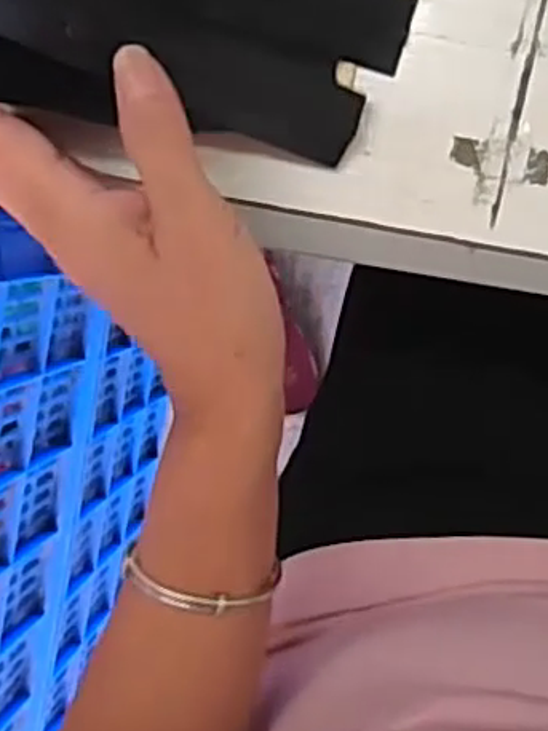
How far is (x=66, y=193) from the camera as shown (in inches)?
12.36

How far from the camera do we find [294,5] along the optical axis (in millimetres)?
338

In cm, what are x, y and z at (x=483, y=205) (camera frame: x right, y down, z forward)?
(8.0, -6.1, 35.4)

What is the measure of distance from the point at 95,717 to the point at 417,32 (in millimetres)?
295

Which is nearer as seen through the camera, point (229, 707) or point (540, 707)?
point (540, 707)

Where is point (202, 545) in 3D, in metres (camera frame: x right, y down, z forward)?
(-0.025, 0.064, 0.352)

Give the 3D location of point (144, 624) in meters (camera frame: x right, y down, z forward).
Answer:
(-0.050, 0.101, 0.385)

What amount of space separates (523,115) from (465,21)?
0.041 metres

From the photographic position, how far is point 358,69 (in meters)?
0.355

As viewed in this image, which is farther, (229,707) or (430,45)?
(229,707)

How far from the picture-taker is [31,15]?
31.8 centimetres

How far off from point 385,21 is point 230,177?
0.083 meters

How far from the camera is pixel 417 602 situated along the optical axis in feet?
1.482

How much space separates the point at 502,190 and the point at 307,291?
0.423 metres

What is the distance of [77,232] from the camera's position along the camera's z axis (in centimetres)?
31.6

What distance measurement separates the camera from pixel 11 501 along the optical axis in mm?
788

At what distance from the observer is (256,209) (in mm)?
370

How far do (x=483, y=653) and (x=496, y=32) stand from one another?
0.865 feet

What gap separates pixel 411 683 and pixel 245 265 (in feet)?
0.691

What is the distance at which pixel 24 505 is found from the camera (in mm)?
816
